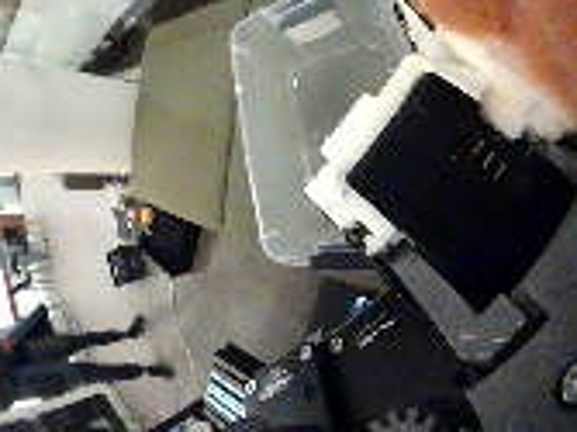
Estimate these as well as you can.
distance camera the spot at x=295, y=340 roughly 124.2 cm
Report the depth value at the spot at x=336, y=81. roughly 53.7 cm
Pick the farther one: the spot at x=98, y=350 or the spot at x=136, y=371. the spot at x=98, y=350
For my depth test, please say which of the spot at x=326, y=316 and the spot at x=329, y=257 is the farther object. the spot at x=326, y=316
